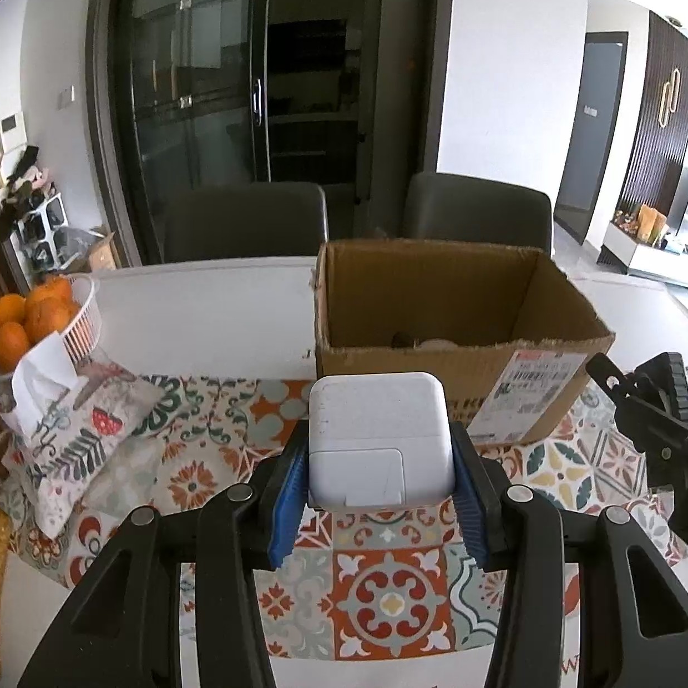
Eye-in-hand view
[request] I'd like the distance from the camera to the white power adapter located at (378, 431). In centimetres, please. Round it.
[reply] 10 cm
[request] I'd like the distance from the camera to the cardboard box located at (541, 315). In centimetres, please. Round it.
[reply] 34 cm
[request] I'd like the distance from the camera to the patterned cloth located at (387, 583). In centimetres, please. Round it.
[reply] 23 cm
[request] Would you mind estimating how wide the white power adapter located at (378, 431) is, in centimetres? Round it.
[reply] 4 cm
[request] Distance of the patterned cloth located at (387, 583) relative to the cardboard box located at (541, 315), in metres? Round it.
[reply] 0.31 m
